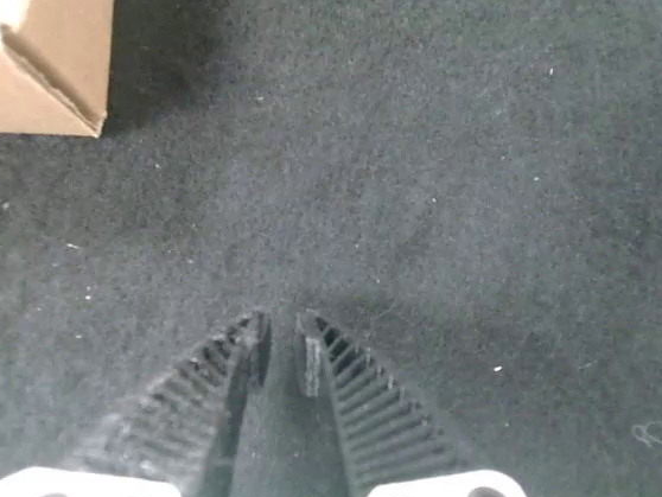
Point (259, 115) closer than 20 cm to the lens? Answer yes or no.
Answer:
yes
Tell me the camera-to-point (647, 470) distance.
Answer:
14.4 cm
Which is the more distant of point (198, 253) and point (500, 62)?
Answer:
point (500, 62)
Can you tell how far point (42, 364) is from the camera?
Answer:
12.8 cm
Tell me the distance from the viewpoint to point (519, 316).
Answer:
13.9 cm
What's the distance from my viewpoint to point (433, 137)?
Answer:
14.3 cm
